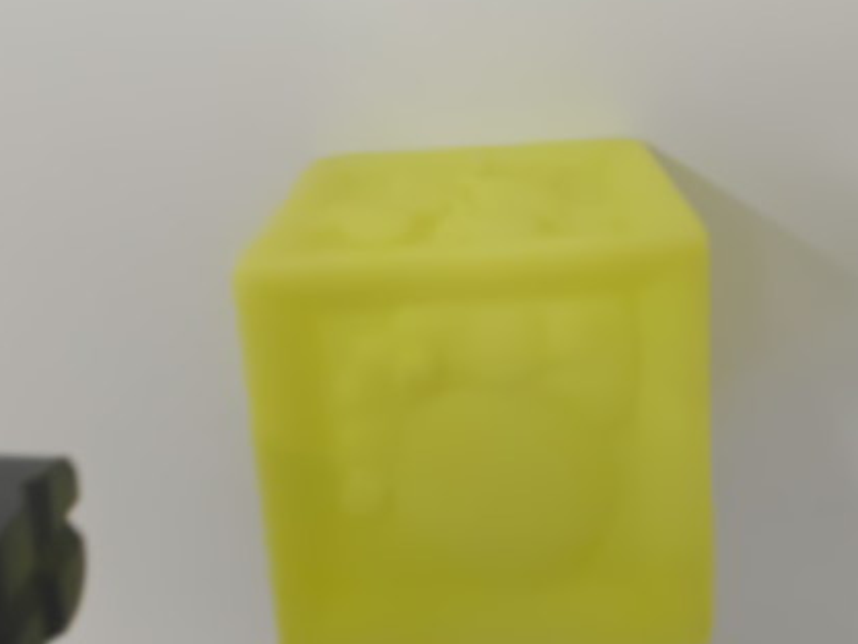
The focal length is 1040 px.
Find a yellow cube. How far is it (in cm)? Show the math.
Location: (474, 319)
Edges: (255, 411), (707, 390)
Size in the image = √((707 - 255)² + (411 - 390)²) = 452 px
Real size ≈ 5.3 cm
Distance from the camera = focal length × real size / size in the image = 1040 × 5.3 / 452 = 12.2 cm
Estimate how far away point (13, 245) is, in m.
0.168
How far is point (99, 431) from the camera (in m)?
0.176
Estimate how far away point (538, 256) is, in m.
0.115
